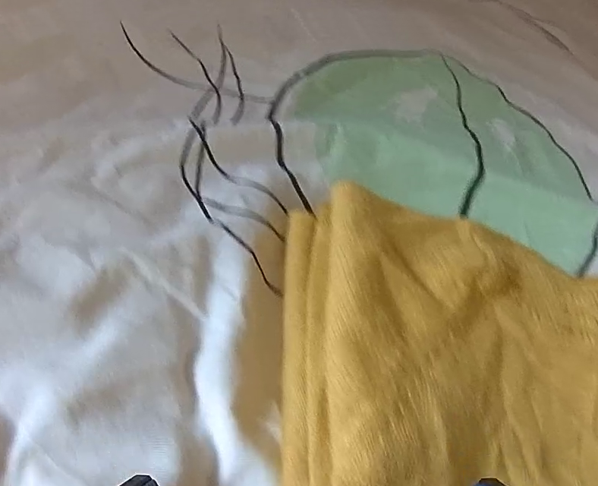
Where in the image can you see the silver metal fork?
I can't spot any silver metal fork.
What distance separates the yellow garment near (476, 382) from the camera?
I'd say 7.7 inches.
If I'm looking through this camera, how far away is the point at (570, 144)?
It's about 16.7 inches away.
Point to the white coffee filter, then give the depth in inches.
This image doesn't seem to have a white coffee filter in it.
